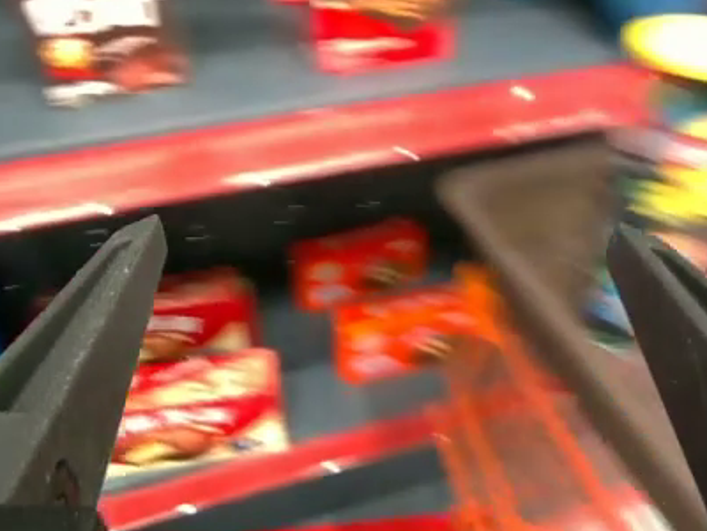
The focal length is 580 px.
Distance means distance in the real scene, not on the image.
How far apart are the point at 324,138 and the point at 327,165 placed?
0.064 ft

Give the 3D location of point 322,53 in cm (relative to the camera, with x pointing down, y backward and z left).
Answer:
(-16.6, -45.1, 2.5)

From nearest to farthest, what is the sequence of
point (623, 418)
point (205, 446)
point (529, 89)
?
point (623, 418) < point (529, 89) < point (205, 446)

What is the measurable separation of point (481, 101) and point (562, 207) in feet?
0.417

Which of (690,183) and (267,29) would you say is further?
(267,29)

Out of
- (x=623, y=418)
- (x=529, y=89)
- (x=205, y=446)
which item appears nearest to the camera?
(x=623, y=418)

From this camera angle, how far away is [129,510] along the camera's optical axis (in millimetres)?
583

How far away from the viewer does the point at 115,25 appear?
0.392m

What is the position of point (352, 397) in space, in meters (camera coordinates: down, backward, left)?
(0.153, -0.679, 0.002)

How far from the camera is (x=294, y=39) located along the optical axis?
48.8 cm

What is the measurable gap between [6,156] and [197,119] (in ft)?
0.398

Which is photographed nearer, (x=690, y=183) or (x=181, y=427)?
(x=690, y=183)

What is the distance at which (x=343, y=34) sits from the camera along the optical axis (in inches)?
17.51

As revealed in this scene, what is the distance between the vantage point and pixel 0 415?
0.072 m

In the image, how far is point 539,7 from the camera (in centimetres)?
53.9

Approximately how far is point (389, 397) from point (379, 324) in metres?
0.091

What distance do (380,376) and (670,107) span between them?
17.60 inches

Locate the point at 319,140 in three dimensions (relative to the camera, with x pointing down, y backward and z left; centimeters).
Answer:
(-9.1, -42.1, 2.6)

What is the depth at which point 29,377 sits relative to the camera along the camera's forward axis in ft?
0.262

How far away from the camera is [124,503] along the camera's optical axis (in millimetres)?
586

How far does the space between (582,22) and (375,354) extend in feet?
1.322

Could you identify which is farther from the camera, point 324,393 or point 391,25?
point 324,393

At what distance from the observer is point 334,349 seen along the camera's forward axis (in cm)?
71.5
